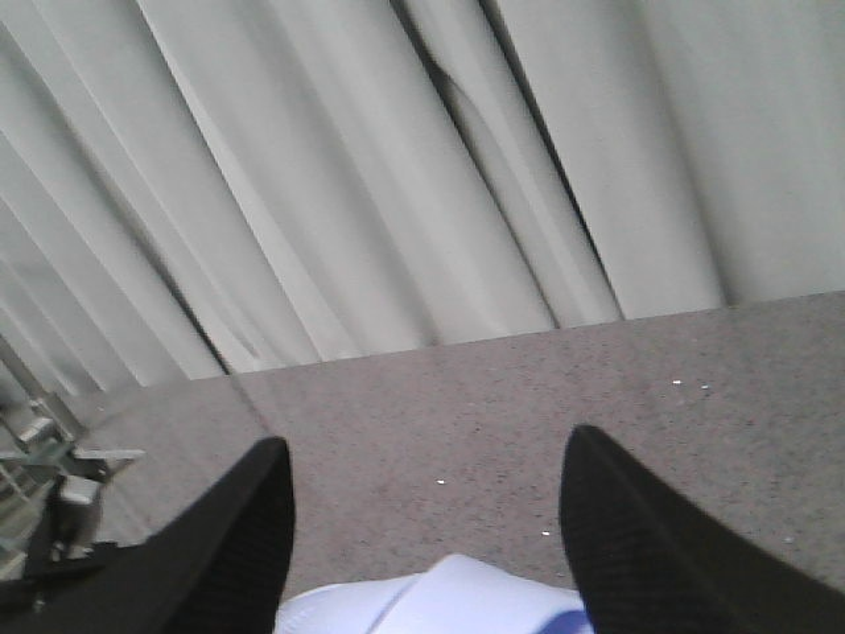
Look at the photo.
What is the depth gap between the gripper fingertips and the slipper at pixel (436, 601), along the approach direction only (millimetres)?
Answer:
152 mm
What side-to-side motion aligns the claw with the slipper at pixel (436, 601) (millimetres)?
Answer:
Right by 6 mm
Where does the slipper at pixel (436, 601) lie vertically with respect to the gripper's line of approach, according to the wrist camera (millimetres)?
Answer:
Down by 182 mm
